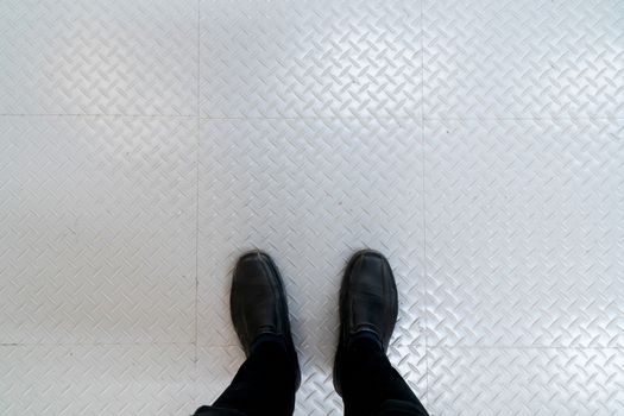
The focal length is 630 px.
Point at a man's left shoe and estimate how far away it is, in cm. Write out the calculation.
Location: (260, 303)
Endpoints: (246, 253), (297, 388)
Span in pixels = sqrt((297 - 246)**2 + (388 - 253)**2) = 144 px
True span ~ 27.5 cm
Distance = focal length * true span / span in pixels = 630 * 27.5 / 144 = 120.3 cm
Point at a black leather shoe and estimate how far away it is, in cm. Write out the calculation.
Location: (366, 303)
Endpoints: (341, 394), (378, 252)
Span in pixels = sqrt((378 - 341)**2 + (394 - 252)**2) = 147 px
True span ~ 28.0 cm
Distance = focal length * true span / span in pixels = 630 * 28.0 / 147 = 120.0 cm
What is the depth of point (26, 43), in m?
1.236
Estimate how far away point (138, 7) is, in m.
1.240
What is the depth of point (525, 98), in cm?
124.3
